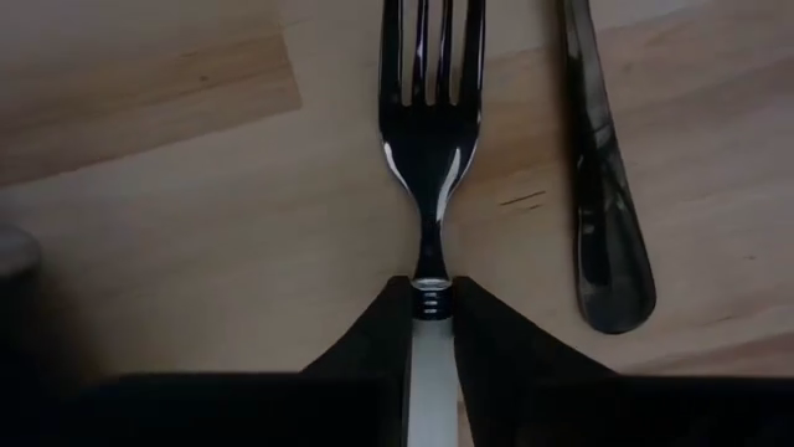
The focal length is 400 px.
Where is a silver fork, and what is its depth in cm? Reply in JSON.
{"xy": [428, 129], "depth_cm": 8.5}
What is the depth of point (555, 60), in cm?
8.5
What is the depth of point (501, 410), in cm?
6.5
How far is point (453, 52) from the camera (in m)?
0.084
